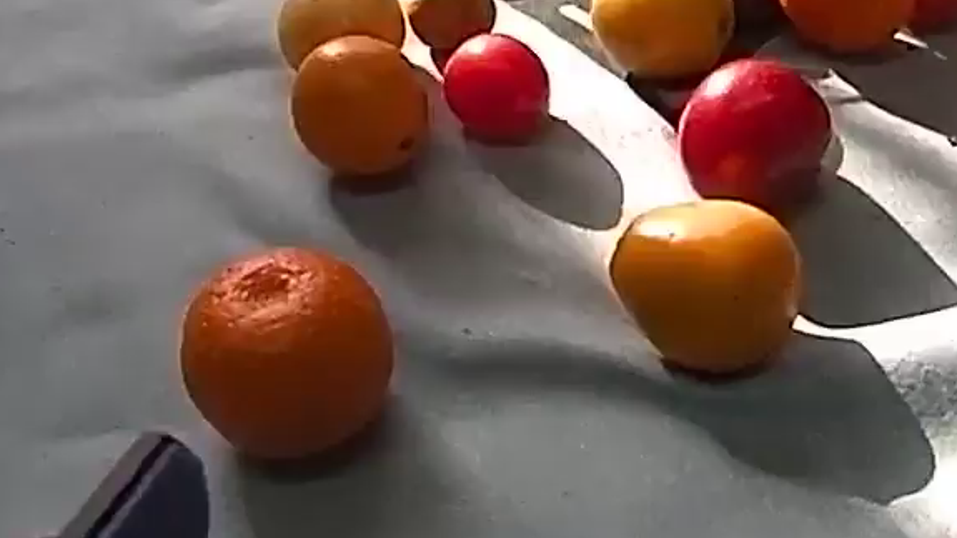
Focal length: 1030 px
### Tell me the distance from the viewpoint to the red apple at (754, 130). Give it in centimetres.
25

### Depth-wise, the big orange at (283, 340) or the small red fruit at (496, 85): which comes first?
big orange

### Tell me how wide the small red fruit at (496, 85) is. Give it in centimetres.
3

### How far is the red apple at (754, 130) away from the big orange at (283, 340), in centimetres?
12

